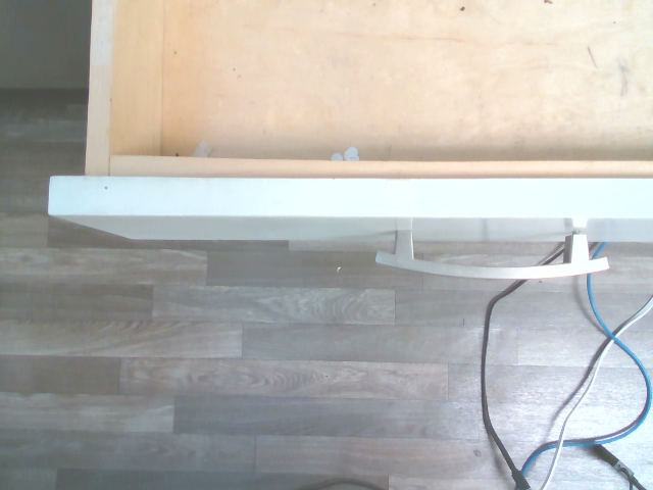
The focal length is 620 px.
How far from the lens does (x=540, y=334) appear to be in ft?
3.702

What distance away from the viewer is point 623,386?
1119 mm

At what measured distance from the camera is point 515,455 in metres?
1.112

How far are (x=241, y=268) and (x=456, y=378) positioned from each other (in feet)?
1.446

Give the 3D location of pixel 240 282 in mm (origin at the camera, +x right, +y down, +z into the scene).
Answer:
(-164, 77, 1145)

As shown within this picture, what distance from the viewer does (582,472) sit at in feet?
3.624

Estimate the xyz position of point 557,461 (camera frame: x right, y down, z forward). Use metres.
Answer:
(0.405, 0.391, 1.104)

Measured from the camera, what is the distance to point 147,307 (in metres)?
1.146

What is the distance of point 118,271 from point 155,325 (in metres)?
0.122

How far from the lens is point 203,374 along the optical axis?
44.67 inches

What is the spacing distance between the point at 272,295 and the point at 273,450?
278 mm

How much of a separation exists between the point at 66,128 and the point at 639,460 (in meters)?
1.207

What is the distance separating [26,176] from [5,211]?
0.249ft

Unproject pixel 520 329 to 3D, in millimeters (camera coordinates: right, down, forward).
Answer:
(349, 161, 1129)

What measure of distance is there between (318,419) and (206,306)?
0.290 meters

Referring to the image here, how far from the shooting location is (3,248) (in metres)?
1.158

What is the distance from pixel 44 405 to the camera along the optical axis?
113.8 cm

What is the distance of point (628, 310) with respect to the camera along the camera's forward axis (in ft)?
3.705
